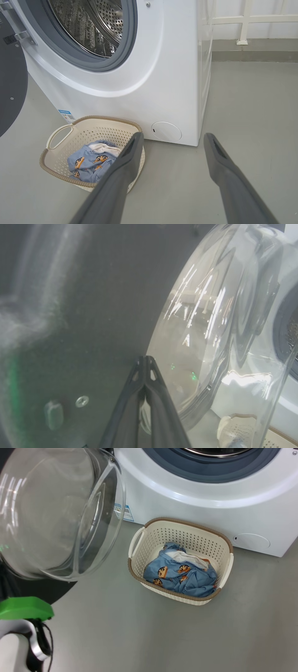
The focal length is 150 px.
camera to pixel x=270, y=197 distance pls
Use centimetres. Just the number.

34.6

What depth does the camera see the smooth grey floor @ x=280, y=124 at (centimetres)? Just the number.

48.7

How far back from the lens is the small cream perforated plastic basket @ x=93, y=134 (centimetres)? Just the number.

58.7

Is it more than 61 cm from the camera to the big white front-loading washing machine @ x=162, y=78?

no

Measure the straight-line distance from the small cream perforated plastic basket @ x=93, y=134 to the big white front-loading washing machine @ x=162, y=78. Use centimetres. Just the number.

36.1

